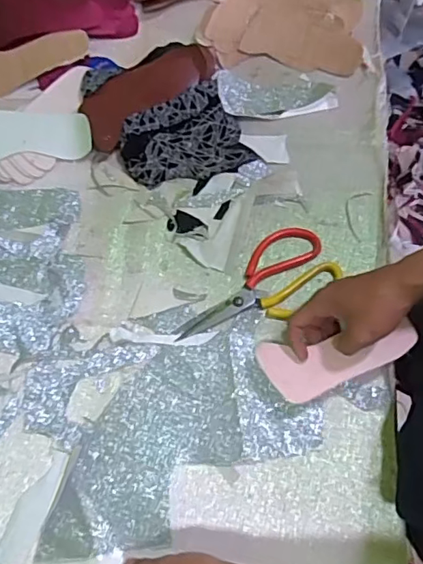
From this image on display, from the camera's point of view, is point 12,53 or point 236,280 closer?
point 236,280

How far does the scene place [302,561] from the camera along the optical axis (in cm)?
56.2

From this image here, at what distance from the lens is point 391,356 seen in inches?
22.22

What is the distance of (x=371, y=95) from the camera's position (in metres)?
0.73

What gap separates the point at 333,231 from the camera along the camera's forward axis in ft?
2.23

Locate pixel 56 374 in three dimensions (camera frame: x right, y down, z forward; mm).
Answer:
(-179, 108, 625)

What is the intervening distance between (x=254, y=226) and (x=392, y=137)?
105.7cm

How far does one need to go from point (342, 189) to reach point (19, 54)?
479mm

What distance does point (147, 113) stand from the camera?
27.44 inches

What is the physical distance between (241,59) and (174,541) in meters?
0.63

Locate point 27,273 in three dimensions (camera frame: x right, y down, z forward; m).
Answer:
(-0.219, -0.010, 0.641)

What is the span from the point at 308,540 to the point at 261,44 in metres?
0.64

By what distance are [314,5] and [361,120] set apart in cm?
17.6

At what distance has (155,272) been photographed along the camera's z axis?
0.66 meters

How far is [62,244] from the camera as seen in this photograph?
0.67 meters

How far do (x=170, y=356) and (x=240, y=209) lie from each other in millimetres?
200

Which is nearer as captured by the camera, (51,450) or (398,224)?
(51,450)

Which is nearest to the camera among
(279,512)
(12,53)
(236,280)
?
(279,512)

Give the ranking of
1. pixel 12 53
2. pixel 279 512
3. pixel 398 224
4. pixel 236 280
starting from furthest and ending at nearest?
pixel 398 224 > pixel 12 53 > pixel 236 280 > pixel 279 512

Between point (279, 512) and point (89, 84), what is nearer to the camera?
point (279, 512)

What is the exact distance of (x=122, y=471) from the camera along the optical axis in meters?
0.58

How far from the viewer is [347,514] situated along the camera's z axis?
1.882ft

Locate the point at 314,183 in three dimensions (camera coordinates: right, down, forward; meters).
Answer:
(0.135, -0.129, 0.696)
